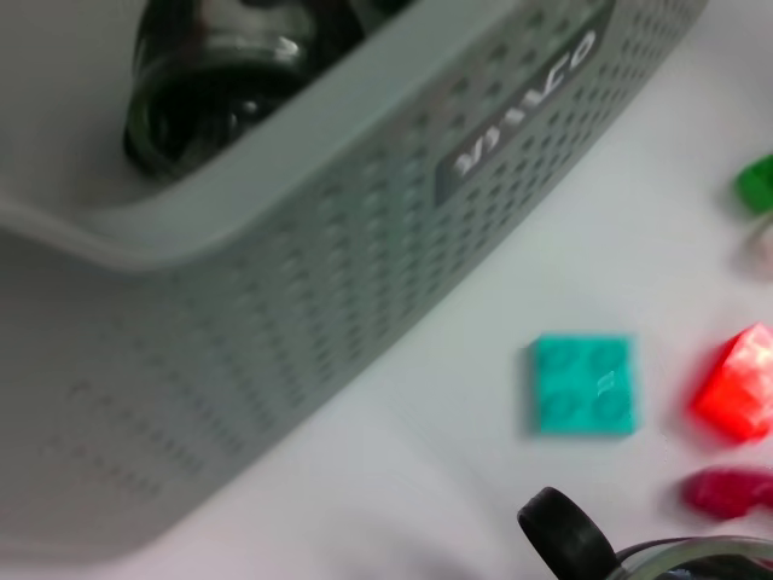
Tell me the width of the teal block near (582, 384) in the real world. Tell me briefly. About 3.5 centimetres, judging by the image.
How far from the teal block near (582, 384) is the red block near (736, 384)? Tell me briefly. Just about 4.9 centimetres.
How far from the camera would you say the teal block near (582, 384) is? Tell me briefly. Depth: 24.3 centimetres.
